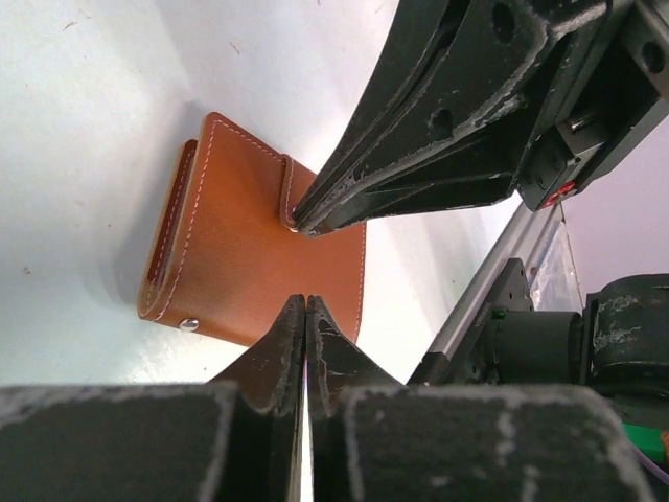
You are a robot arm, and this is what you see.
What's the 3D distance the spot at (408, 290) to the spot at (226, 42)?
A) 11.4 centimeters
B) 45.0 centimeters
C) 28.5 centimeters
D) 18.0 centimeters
D) 18.0 centimeters

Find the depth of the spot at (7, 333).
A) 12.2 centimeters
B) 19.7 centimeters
A) 12.2 centimeters

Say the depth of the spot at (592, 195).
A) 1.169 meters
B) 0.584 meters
B) 0.584 meters

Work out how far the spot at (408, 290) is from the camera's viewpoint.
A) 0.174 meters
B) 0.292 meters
B) 0.292 meters

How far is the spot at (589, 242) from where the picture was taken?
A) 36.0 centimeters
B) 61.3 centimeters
B) 61.3 centimeters

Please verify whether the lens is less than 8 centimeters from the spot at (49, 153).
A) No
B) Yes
A) No

